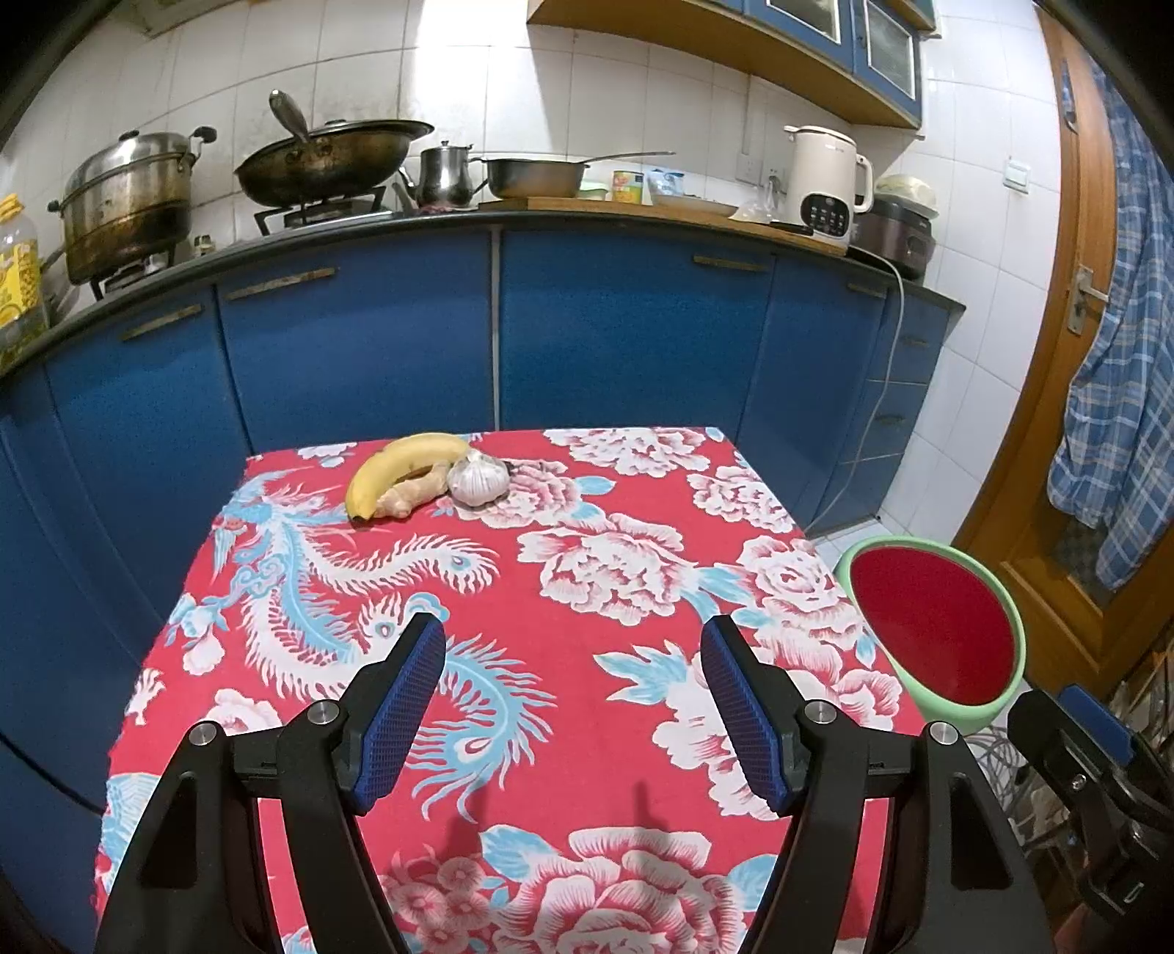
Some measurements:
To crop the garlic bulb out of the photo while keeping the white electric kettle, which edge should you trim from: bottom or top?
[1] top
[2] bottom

[2] bottom

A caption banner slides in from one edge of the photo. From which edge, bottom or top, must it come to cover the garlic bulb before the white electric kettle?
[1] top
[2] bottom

[2] bottom

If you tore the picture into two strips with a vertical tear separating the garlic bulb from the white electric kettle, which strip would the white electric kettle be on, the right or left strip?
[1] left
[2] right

[2] right

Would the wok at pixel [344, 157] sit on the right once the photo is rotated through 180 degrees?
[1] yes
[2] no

[1] yes

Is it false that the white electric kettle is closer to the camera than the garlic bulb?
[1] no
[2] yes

[2] yes

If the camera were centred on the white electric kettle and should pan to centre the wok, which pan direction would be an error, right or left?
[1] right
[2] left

[1] right

